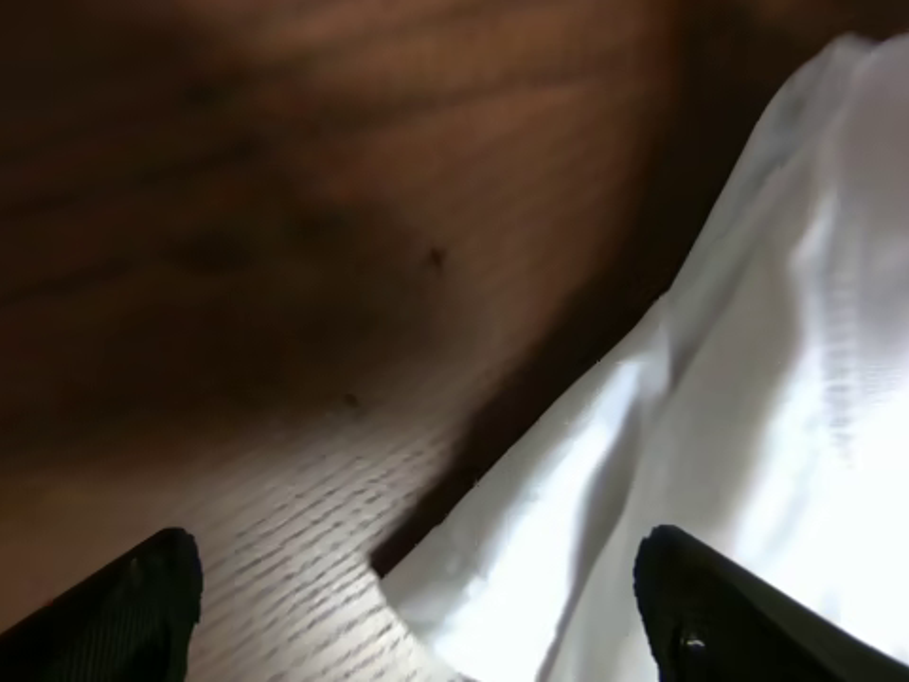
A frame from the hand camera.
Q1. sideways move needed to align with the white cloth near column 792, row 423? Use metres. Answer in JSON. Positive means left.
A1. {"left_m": -0.100}

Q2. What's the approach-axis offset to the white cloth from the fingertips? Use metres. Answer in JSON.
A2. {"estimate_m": 0.066}

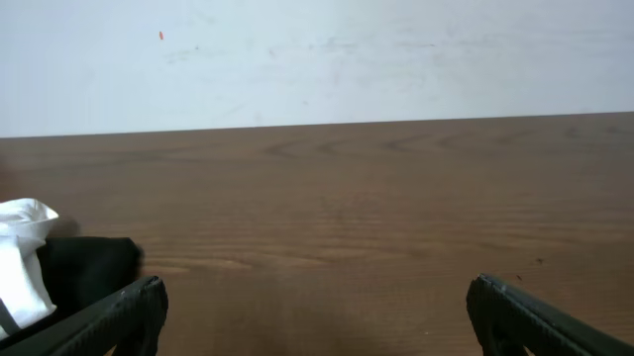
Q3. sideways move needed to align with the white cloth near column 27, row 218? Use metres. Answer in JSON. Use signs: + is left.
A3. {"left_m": 0.276}

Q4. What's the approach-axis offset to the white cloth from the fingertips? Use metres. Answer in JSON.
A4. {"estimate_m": 0.183}

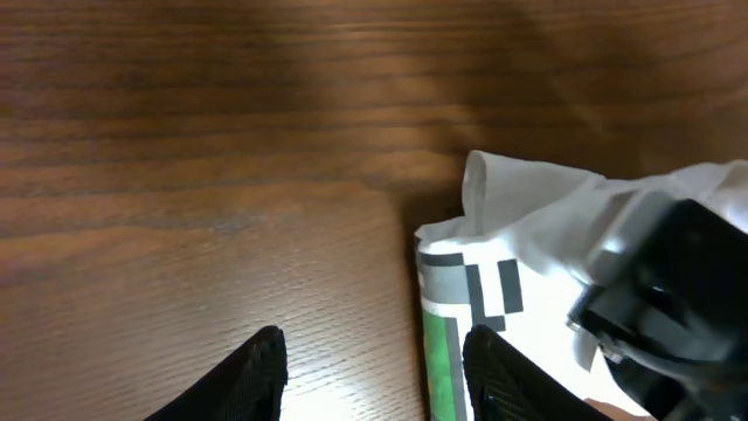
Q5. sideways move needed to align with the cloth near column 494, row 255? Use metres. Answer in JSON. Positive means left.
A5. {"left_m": -0.055}

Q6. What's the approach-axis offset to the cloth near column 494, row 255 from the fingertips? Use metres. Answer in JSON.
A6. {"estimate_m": 0.076}

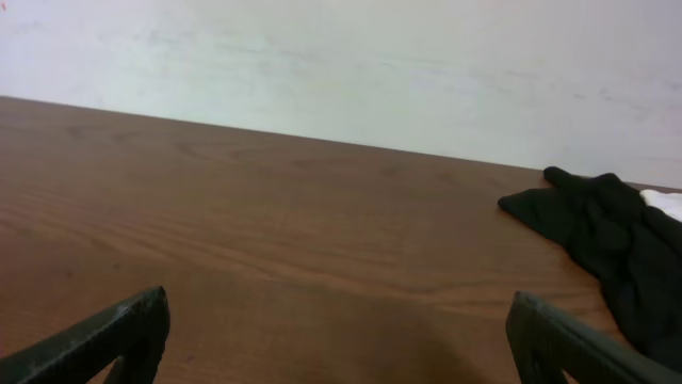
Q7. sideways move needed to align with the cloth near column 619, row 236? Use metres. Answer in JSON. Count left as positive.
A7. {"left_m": -0.312}

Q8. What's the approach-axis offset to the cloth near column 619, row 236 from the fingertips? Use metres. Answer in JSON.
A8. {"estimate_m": 0.256}

